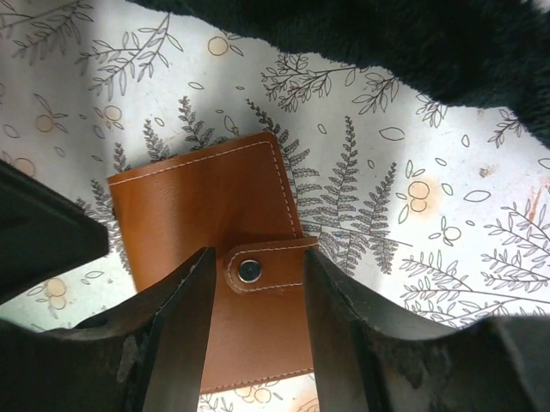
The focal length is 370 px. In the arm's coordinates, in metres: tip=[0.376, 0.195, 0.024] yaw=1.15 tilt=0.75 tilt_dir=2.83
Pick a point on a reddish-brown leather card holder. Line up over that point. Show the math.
Reddish-brown leather card holder: pixel (209, 197)
Spot straight below the gripper: (257, 255)
Gap right in the image ≈ -0.020 m
Gap up in the image ≈ 0.024 m
Image right, in the arm's axes = (cos(yaw), sin(yaw)) = (cos(1.15), sin(1.15)) = (0.408, 0.913)
Image up, in the arm's axes = (-sin(yaw), cos(yaw)) = (-0.913, 0.408)
Move = gap right × image right + gap up × image up = -0.020 × (0.408, 0.913) + 0.024 × (-0.913, 0.408) = (-0.030, -0.008) m
New position = tip + move = (0.376, 0.195) + (-0.030, -0.008) = (0.346, 0.187) m
Distance to move = √((-0.030)² + (-0.008)²) = 0.031 m
Lined up to begin with (within 0.02 m)? 0.031 ≥ 0.02, so no
